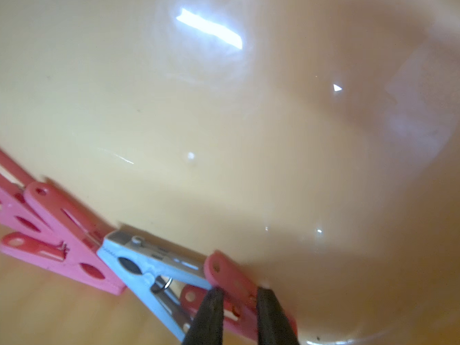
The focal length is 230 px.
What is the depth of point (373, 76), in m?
0.07
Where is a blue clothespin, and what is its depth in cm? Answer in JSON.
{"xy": [140, 263], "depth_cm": 10.1}
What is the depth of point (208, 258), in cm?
9.7
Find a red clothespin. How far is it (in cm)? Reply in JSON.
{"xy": [56, 241], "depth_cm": 11.2}
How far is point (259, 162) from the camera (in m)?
0.08
